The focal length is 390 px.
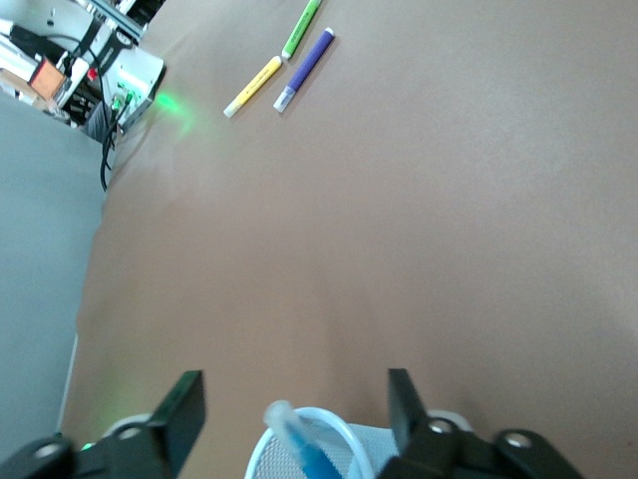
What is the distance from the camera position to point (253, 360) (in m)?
0.39

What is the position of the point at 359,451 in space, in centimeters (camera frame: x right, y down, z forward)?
(1.8, 10.0, 18.2)

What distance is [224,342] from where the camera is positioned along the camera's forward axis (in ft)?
1.43

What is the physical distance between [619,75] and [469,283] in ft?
0.58

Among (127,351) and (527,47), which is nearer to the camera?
(527,47)

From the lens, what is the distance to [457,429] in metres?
0.11

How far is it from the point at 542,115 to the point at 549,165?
4.6cm

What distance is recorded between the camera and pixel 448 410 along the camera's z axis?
254mm

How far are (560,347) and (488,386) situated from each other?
0.161 ft

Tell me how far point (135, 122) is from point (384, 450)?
1.13m

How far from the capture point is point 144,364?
1.754ft

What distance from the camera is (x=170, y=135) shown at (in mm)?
833

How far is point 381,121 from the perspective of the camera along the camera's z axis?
40.8cm

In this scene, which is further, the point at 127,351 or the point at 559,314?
the point at 127,351

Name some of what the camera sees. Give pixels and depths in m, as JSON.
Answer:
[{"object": "blue marker", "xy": [302, 441], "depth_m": 0.205}]

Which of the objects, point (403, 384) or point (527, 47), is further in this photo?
point (527, 47)

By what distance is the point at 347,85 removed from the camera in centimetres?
47.3

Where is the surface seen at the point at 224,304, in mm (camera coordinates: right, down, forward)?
(-116, 77, 463)
